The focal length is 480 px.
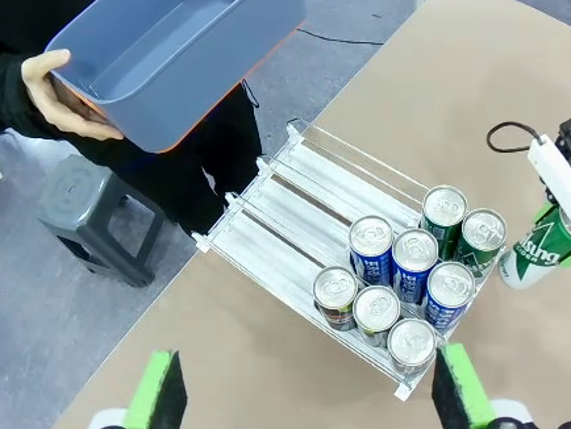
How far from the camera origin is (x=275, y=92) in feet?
6.731

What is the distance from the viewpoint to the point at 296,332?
63.3 centimetres

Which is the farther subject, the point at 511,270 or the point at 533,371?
the point at 533,371

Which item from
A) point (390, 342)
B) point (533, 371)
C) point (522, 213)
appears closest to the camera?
point (390, 342)

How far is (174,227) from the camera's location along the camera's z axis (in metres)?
1.805

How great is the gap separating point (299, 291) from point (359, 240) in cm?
16.4

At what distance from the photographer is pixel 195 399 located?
24.38 inches

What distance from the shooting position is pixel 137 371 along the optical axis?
2.145ft

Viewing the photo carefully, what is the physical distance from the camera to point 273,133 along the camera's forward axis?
195.1cm

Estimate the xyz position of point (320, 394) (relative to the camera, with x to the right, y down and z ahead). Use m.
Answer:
(0.044, 0.236, 0.590)

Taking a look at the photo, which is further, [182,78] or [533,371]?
[533,371]

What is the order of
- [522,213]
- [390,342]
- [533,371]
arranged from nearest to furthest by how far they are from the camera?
1. [390,342]
2. [533,371]
3. [522,213]

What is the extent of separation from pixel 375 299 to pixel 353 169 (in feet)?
0.896

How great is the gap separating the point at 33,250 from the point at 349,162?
1712 mm

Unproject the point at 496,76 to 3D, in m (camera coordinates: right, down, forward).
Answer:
(0.367, -0.240, 0.745)

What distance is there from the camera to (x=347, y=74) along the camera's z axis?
201.4 centimetres

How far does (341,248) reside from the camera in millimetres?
668

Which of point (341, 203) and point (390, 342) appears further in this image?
point (341, 203)

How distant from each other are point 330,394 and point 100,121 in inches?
17.37

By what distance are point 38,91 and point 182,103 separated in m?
0.180

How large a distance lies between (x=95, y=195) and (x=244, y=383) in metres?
1.015

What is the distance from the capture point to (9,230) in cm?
198.0

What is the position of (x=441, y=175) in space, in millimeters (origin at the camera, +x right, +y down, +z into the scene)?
(235, -59, 688)
